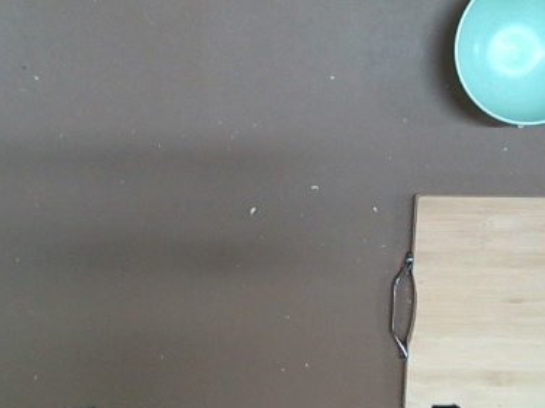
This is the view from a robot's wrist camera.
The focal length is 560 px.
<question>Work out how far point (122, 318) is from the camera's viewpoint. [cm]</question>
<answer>60.9 centimeters</answer>
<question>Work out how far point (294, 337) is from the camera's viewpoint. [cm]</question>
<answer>59.7 centimeters</answer>
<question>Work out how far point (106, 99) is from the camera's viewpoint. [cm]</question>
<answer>56.3 centimeters</answer>
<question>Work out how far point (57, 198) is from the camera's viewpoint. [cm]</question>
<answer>58.8 centimeters</answer>
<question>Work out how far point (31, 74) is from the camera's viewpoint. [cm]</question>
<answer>56.4 centimeters</answer>
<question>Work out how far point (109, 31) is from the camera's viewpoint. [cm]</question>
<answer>54.9 centimeters</answer>
